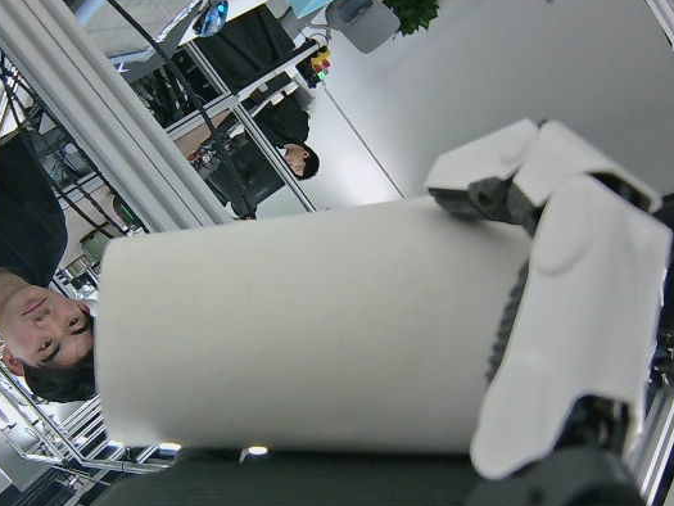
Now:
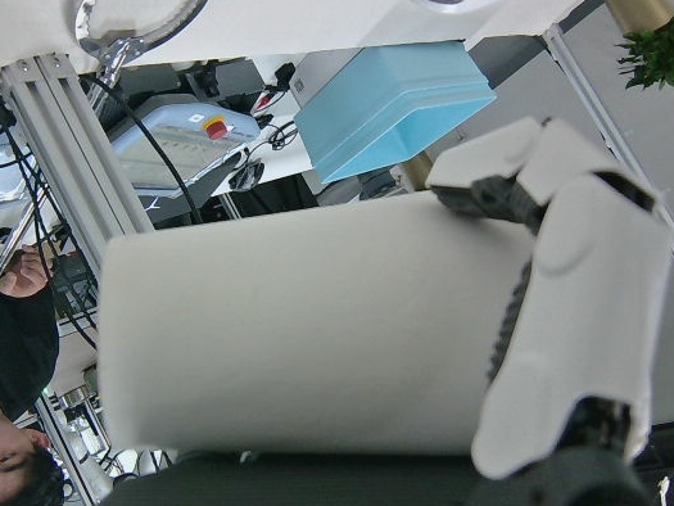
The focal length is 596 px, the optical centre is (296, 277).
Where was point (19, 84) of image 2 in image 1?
out of view
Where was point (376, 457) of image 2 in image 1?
on the gripper
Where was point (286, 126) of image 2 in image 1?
out of view
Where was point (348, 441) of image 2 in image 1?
moved
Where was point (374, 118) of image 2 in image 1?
out of view
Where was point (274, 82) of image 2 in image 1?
out of view
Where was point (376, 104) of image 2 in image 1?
out of view
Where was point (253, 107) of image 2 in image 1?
out of view
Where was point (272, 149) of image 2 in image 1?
out of view
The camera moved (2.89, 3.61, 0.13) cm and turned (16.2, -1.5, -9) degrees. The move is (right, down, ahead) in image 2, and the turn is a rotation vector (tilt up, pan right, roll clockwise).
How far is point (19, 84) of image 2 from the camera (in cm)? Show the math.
Match in image 1: out of view, so can't triangulate
Depth ≈ 52.1 cm
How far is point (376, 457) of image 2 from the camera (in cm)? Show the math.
Match in image 1: it moves with the camera, so can't triangulate
Depth ≈ 11.5 cm
